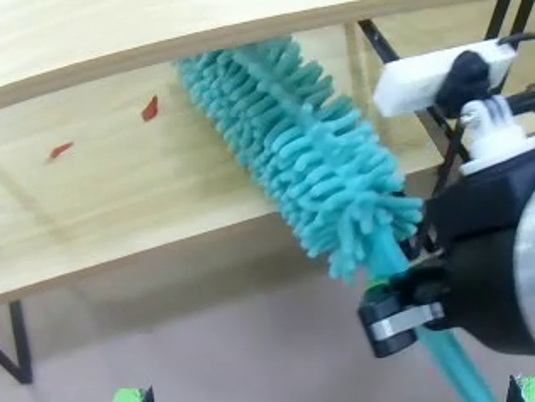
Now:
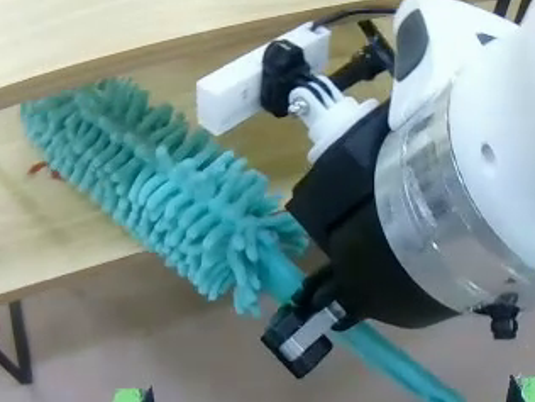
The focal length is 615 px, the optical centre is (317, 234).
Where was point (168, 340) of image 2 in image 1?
[169, 339]
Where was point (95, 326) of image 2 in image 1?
[96, 326]
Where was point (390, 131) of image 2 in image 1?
moved
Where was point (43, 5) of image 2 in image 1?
[44, 4]
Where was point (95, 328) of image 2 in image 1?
[96, 327]
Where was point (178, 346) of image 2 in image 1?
[179, 346]
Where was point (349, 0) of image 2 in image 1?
[351, 0]
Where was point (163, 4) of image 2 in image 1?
[165, 3]
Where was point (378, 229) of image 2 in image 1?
moved
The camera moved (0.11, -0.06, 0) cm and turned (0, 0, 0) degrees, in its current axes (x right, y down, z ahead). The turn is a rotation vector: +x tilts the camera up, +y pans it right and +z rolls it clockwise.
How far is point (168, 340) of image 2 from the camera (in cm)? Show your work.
Match in image 1: (169, 339)
Lens distortion: small
With the camera's turn undone = (169, 339) rotated by (0, 0, 0) degrees = (169, 339)
Disparity in x = 169 - 168 = 1 px, too small to triangulate
Depth ≈ 56.1 cm
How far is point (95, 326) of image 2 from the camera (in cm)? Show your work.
Match in image 1: (96, 326)
Lens distortion: too large to triangulate
Depth ≈ 56.3 cm
